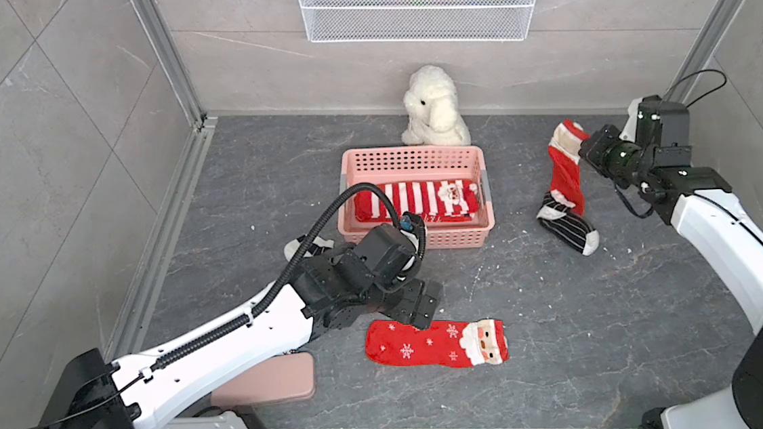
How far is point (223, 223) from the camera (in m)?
1.038
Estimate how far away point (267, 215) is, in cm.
105.1
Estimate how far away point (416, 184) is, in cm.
103.9
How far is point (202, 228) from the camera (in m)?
1.028
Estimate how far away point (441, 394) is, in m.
0.824
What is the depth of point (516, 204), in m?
1.071
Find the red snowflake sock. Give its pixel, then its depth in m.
(456, 345), 0.858 m
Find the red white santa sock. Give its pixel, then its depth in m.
(428, 198), 1.022 m
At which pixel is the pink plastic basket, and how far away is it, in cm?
(358, 164), 107.7 cm
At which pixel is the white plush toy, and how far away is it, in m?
(430, 99), 0.983 m
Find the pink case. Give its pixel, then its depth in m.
(286, 377), 0.841 m
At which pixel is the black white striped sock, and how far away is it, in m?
(293, 247), 0.985 m
